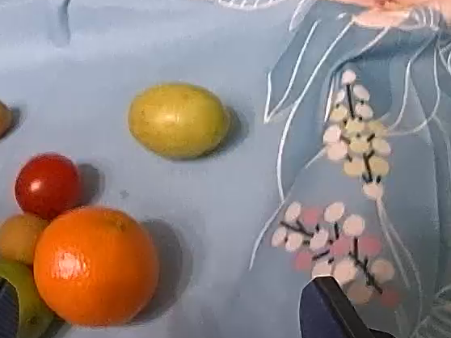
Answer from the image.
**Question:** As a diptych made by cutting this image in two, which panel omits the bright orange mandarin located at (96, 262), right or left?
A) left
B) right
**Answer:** B) right

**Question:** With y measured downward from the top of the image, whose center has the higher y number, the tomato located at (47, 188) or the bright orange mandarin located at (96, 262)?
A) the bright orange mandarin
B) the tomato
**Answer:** A) the bright orange mandarin

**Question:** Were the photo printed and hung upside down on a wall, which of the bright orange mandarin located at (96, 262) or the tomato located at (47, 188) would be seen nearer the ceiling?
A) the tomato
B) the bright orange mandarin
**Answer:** B) the bright orange mandarin

